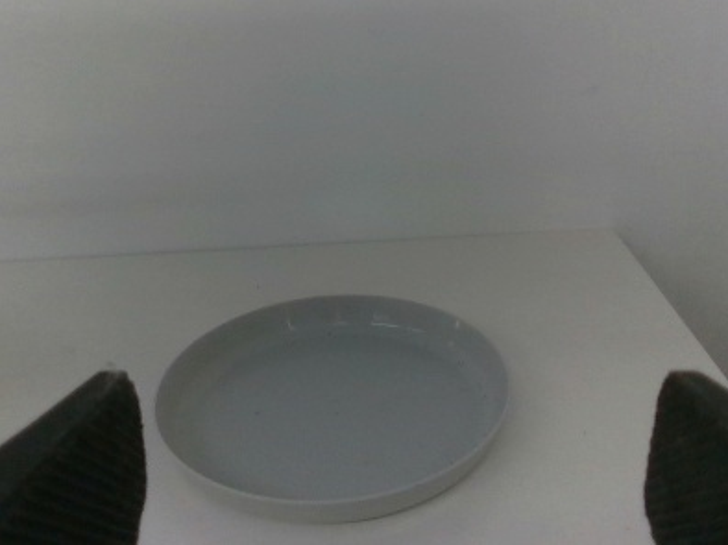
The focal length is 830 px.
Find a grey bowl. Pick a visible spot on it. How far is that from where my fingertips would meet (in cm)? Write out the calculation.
Where the fingertips would meet: at (399, 433), depth ≈ 11.9 cm
Grey bowl: at (337, 403), depth ≈ 45.6 cm
Ahead = object depth − fingertip depth = 45.6 − 11.9 = 33.7 cm
Right of the fingertips ≈ -1.5 cm
Down from the fingertips ≈ 7.4 cm
Distance = √(ahead² + right² + down²) = √(33.7² + (-1.5)² + 7.4²) = 34.5 cm
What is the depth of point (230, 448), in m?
0.423
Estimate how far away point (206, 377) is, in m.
0.475
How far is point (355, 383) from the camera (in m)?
0.472
